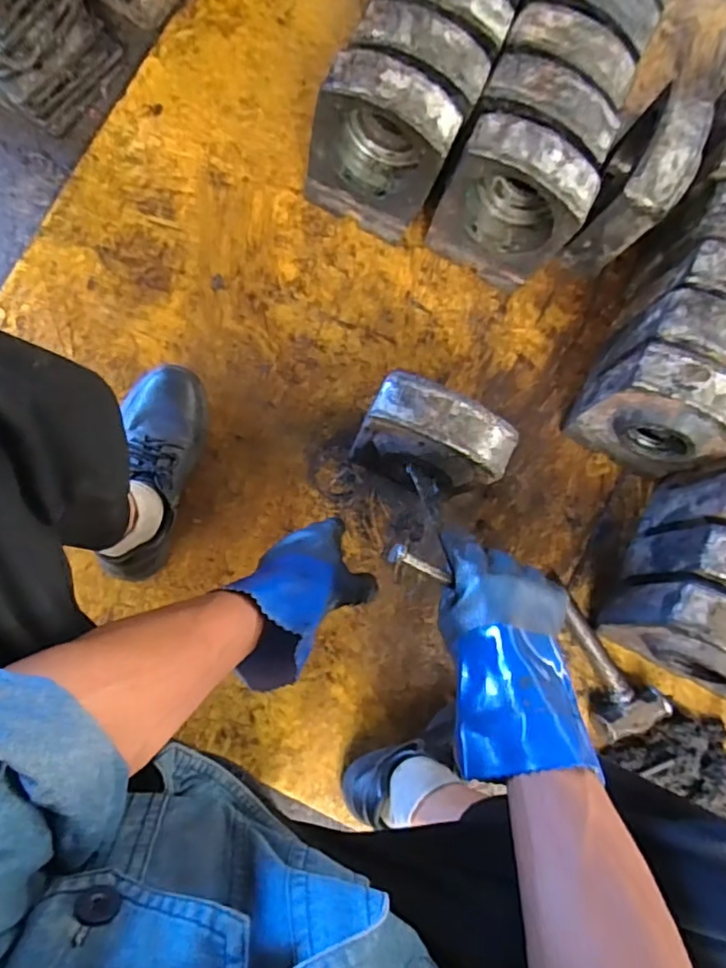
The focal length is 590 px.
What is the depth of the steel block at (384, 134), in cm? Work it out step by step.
Opposite edges: (411, 65), (337, 213)
Real size ≈ 20.9 cm
Size in the image = √((411 - 337)² + (213 - 65)²) = 165 px
Depth = focal length × real size / size in the image = 590 × 20.9 / 165 = 74.7 cm
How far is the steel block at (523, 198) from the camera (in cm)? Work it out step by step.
Opposite edges: (550, 129), (480, 275)
Real size ≈ 21.1 cm
Size in the image = √((550 - 480)² + (275 - 129)²) = 162 px
Depth = focal length × real size / size in the image = 590 × 21.1 / 162 = 76.8 cm
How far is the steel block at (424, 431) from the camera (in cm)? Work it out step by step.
Opposite edges: (367, 409), (504, 473)
Real size ≈ 18.7 cm
Size in the image = √((504 - 367)² + (473 - 409)²) = 151 px
Depth = focal length × real size / size in the image = 590 × 18.7 / 151 = 73.1 cm
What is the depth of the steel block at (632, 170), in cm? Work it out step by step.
Opposite edges: (677, 84), (579, 275)
Real size ≈ 28.5 cm
Size in the image = √((677 - 579)² + (275 - 84)²) = 215 px
Depth = focal length × real size / size in the image = 590 × 28.5 / 215 = 78.2 cm
